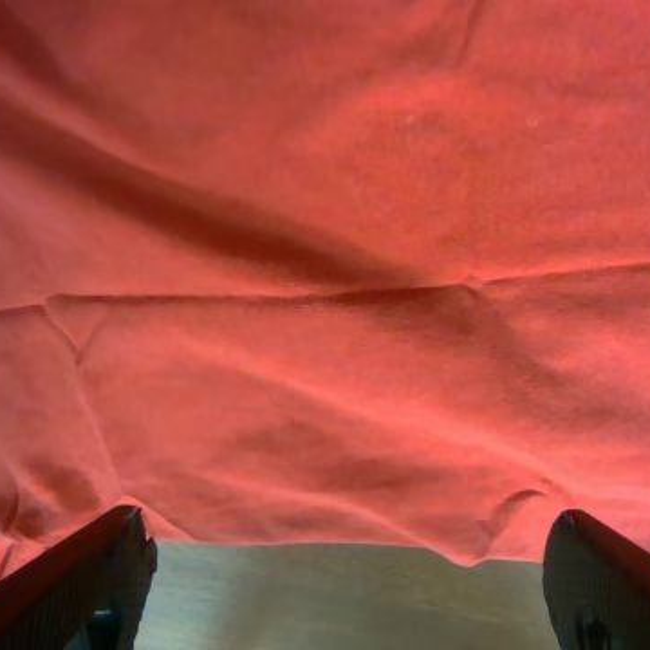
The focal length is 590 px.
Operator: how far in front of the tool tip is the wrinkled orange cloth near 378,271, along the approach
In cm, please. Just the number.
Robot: 11.6
